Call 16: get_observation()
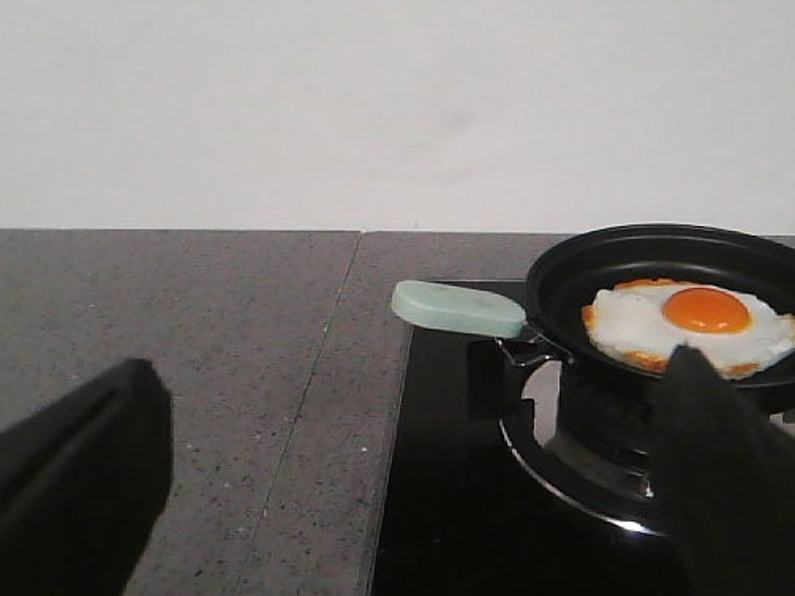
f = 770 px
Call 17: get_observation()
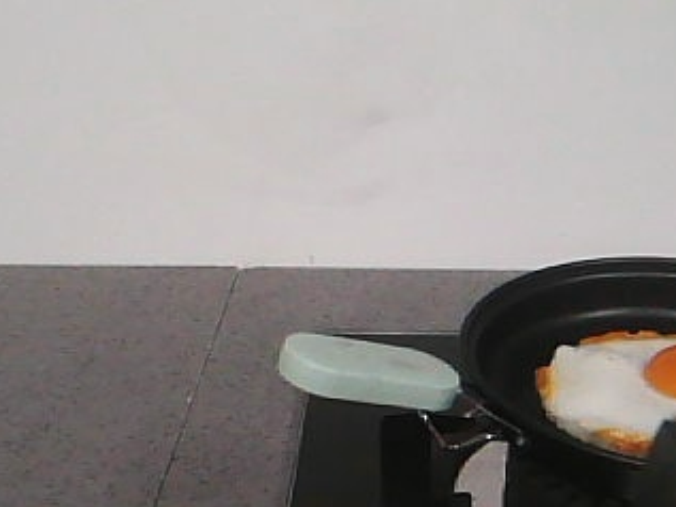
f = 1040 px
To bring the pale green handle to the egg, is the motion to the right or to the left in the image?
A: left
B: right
B
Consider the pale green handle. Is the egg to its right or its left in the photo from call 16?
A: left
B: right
B
